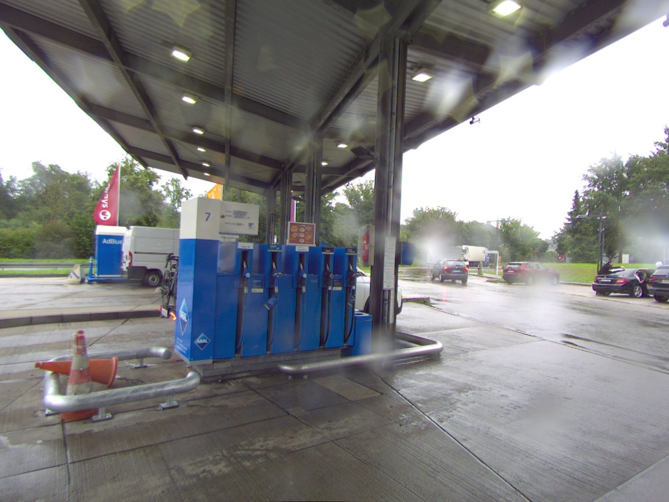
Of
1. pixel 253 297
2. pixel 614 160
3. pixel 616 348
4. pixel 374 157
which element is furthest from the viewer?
pixel 614 160

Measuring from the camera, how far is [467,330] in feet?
26.7

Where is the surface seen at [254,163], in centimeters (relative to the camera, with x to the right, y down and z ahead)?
(-384, -399, 1935)

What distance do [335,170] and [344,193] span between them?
47003mm

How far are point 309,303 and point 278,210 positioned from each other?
12755mm

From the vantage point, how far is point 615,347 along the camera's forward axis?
731 centimetres

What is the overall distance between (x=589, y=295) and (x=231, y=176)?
58.6ft

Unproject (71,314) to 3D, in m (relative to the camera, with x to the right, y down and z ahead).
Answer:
(-5.39, 1.24, 8.15)

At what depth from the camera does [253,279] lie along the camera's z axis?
4944mm

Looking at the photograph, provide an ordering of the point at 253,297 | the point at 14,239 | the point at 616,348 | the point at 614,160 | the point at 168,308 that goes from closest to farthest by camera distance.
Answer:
the point at 168,308 < the point at 253,297 < the point at 616,348 < the point at 14,239 < the point at 614,160

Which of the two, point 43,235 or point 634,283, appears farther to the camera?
point 43,235

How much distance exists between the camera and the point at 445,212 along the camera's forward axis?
79.2 meters

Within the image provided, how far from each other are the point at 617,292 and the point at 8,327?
2442 cm

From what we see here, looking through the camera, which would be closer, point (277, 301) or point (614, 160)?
point (277, 301)

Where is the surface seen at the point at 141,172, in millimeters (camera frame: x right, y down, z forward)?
(-19540, -7587, 40708)

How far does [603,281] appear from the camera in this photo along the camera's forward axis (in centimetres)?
2089

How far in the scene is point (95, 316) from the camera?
27.5 feet

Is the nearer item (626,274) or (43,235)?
(626,274)

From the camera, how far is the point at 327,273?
5.49m

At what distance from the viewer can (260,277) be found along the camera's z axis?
16.4 feet

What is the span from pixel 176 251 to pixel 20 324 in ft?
16.6

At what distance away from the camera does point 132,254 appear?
16.4 meters

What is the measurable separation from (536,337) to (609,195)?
4957 cm
